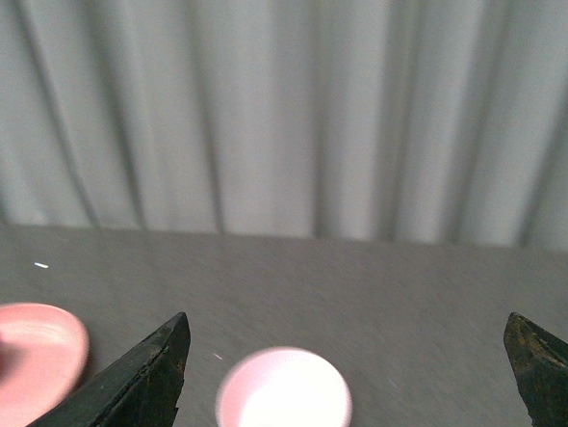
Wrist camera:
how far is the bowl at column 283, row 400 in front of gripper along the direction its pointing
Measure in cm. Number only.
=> 19.1
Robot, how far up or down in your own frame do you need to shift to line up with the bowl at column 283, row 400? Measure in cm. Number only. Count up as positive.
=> -28.8
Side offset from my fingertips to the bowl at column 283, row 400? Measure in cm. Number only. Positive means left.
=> +3.5
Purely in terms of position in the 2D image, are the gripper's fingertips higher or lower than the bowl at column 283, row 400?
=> higher
